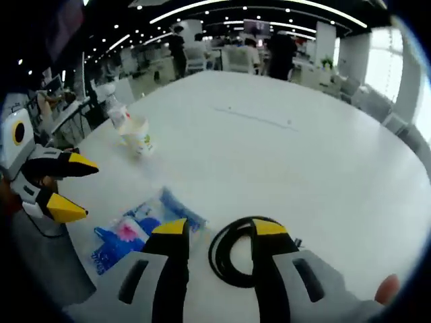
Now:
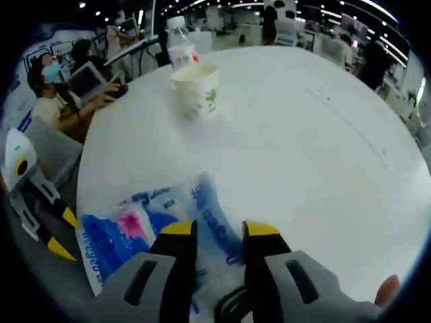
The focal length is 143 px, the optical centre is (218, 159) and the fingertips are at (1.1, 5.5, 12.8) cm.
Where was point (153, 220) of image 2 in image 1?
[143, 223]
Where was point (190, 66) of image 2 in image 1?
[126, 121]
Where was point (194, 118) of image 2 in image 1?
[140, 157]
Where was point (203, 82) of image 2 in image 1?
[139, 131]
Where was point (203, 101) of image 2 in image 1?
[143, 144]
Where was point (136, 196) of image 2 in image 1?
[125, 214]
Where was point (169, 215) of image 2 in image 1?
[153, 219]
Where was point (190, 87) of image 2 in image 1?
[132, 137]
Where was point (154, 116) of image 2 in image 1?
[111, 165]
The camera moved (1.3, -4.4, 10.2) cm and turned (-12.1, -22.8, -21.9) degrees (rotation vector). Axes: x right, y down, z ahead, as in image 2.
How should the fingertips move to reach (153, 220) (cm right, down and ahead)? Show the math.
Match in image 1: (143, 223)
Lens distortion: noticeable, but triangulation still works here
Corrected for the turn = (143, 223) rotated by (12.1, 22.8, 21.9) degrees = (197, 167)
Parallax in y = 167 - 220 = -53 px
Pixels from centre = 167 - 159 = 8 px
Depth = (focal length × move down - pixels from centre × move ahead) / parallax = (143 × (-4.4) - 8 × 10.2) / (-53) = (-629.2 - 81.6) / (-53) = -710.8 / (-53) = 13.4 cm
Right of the camera ≈ -7.1 cm
Down from the camera ≈ 6.7 cm
From the fingertips = (right, down, depth) - fingertips = (-7.1, 6.7, 13.4) - (1.1, 5.5, 12.8) = (-8.2, 1.2, 0.6) cm
Would closing now pinch that exact spot? no
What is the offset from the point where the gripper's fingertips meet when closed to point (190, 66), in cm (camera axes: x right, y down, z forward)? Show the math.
Match in image 1: (126, 121)
Lens distortion: too large to triangulate
Depth ≈ 20.2 cm
Right of the camera ≈ -4.7 cm
Down from the camera ≈ -15.7 cm
From the fingertips = (right, down, depth) - fingertips = (-4.7, -15.7, 20.2) - (1.1, 5.5, 12.8) = (-5.8, -21.2, 7.4) cm
Would closing now pinch that exact spot? no
